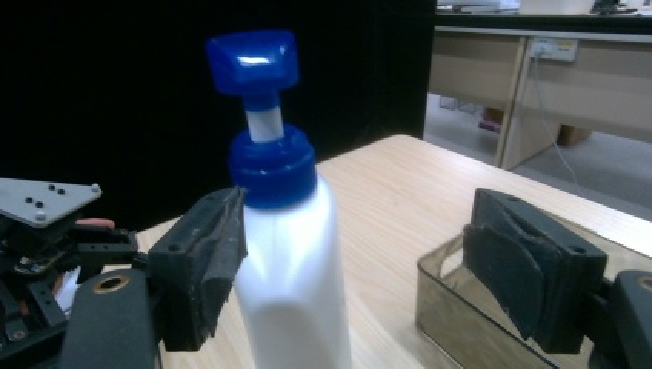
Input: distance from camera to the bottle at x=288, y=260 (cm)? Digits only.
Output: 12.2
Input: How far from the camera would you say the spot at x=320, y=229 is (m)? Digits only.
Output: 0.132
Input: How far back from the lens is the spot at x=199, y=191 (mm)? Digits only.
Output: 1348
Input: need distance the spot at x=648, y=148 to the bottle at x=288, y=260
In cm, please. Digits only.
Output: 256.8
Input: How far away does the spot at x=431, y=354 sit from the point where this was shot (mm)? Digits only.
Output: 289
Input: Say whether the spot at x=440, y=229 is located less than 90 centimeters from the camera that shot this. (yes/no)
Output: Yes.
